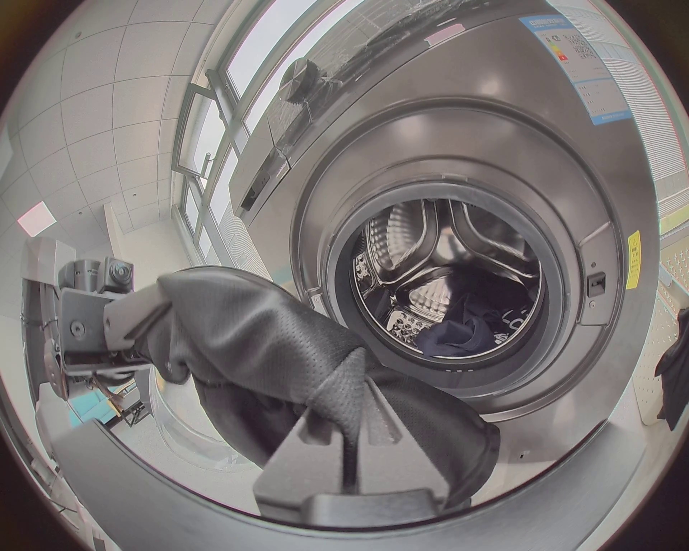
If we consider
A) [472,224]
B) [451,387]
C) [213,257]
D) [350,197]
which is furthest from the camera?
[213,257]

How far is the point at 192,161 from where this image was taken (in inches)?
76.58

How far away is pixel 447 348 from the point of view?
0.311 meters

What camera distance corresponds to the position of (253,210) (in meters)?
0.322

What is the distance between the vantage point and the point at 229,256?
7.562ft

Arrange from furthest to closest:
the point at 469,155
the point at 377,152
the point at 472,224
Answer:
the point at 472,224 > the point at 377,152 > the point at 469,155

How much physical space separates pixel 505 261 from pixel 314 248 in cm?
43.3

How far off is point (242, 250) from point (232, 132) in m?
1.318

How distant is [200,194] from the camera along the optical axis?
2189 millimetres

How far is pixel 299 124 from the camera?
183 mm

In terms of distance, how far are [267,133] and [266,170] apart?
0.056 meters

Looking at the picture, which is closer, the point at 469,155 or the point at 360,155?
the point at 469,155

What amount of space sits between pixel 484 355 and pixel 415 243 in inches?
12.32

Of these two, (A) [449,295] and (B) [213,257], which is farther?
(B) [213,257]

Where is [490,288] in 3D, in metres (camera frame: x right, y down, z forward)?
(0.356, 0.034, 0.387)

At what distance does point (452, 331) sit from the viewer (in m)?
0.325

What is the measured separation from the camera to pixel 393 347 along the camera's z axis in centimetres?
34.8

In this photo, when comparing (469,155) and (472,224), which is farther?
(472,224)

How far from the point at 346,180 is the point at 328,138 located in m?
0.052

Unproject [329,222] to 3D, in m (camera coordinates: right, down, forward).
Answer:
(-0.021, -0.071, 0.243)

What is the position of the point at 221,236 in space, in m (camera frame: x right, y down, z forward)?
(-1.718, -0.537, 2.264)

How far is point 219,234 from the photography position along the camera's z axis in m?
2.251

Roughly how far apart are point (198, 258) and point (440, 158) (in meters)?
4.066
